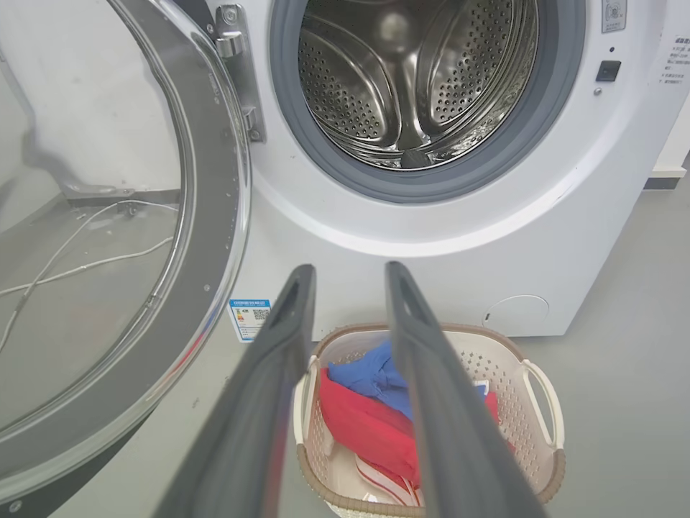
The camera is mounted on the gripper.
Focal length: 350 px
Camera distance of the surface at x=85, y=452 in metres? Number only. 0.225
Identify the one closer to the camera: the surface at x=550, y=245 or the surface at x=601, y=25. surface at x=601, y=25
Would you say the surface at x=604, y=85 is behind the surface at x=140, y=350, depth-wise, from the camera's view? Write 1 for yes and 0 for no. 1
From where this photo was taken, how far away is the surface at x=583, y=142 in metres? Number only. 0.416
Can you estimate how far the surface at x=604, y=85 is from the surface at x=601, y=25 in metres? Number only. 0.065
